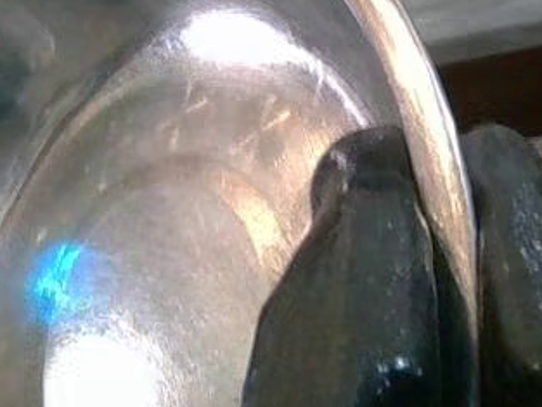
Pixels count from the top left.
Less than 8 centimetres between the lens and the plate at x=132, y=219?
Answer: nope
